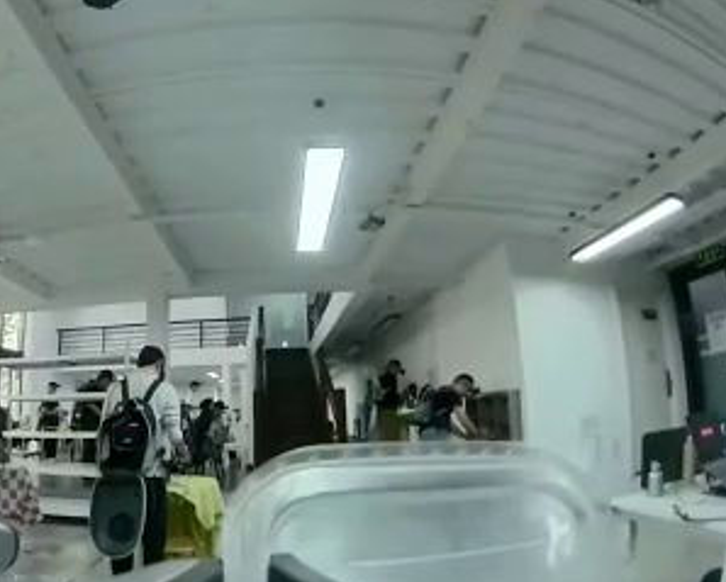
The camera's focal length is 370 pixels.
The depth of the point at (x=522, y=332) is 3.61 metres.
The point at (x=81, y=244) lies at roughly 2.84 metres from the camera.
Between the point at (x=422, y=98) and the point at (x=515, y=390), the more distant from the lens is the point at (x=515, y=390).
